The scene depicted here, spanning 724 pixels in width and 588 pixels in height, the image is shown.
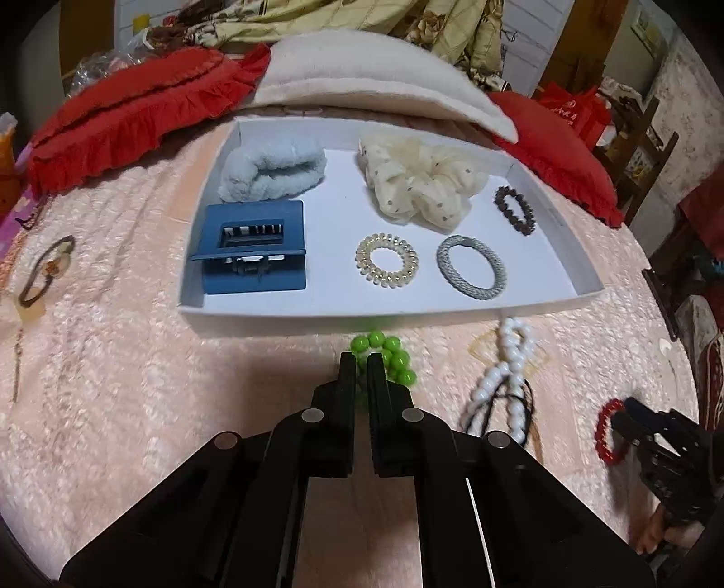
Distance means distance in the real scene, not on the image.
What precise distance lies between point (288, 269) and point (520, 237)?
0.226m

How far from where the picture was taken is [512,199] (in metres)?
0.284

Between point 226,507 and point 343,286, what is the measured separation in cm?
13.8

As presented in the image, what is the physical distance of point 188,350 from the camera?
0.130 m

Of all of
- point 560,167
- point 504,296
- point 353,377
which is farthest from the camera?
point 560,167

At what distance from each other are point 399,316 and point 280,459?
0.098 m

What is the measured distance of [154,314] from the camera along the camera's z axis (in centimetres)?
13.4

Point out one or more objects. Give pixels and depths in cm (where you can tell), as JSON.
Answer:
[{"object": "grey woven hair band", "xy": [471, 268]}, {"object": "white pearl strand", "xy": [502, 376]}, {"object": "shallow white tray", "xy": [317, 312]}, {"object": "cream pillow", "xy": [376, 77], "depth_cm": 26.9}, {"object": "green bead bracelet", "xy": [394, 355]}, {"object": "cream dotted scrunchie", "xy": [421, 186], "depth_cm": 19.3}]

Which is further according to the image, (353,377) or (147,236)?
(147,236)

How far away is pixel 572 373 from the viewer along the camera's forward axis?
0.172 metres

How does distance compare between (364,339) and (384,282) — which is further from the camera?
(384,282)

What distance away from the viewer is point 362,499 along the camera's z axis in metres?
0.109

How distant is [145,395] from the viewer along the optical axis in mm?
111

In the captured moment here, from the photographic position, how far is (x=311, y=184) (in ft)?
0.687

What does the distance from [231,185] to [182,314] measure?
9.7cm

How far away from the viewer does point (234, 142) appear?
0.211 m

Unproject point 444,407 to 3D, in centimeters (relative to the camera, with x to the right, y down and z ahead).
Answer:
(4.8, 6.2, 14.3)

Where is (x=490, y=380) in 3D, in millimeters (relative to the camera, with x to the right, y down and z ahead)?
(81, 51, 152)
